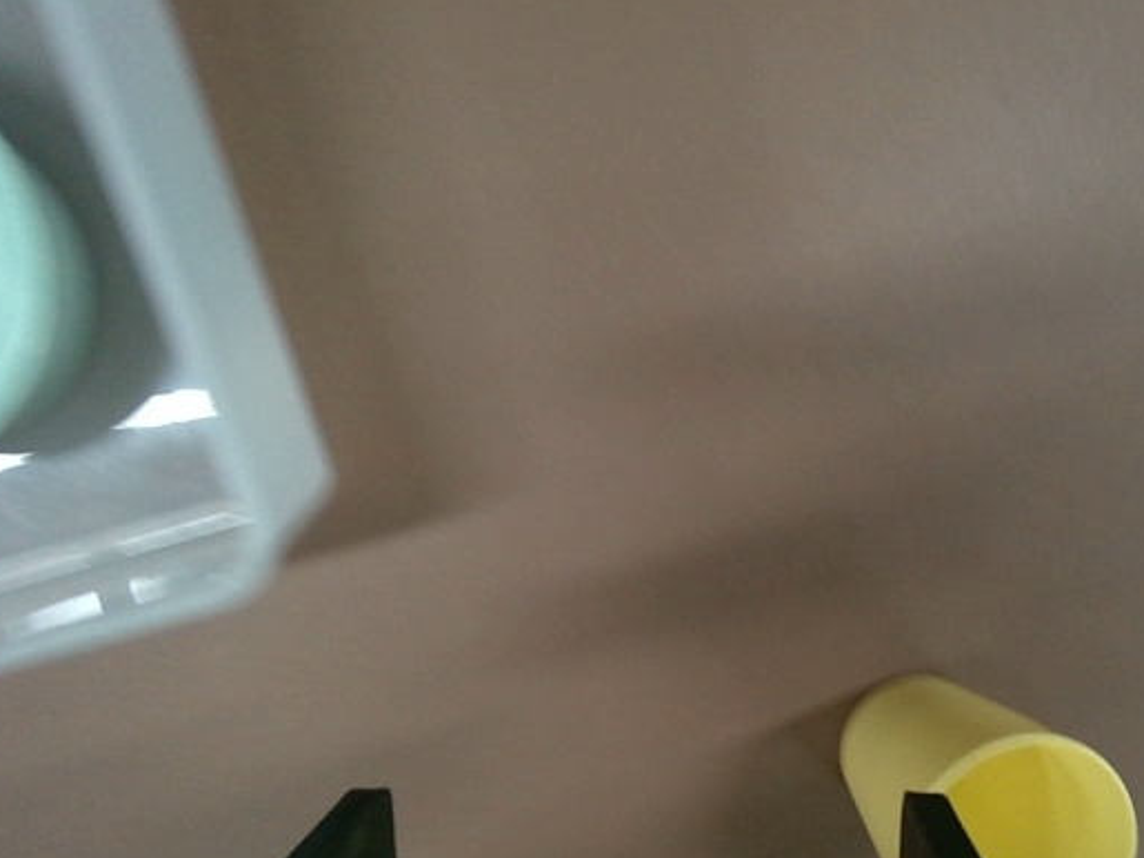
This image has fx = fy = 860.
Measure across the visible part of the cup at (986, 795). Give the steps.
True size ≈ 9.6 cm
Edge pixels: (841, 770), (1137, 822)
Apparent size = √((1137 − 841)² + (822 − 770)²) = 301 px
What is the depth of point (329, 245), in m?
0.267
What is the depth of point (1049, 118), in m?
0.302
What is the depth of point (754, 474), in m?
0.303
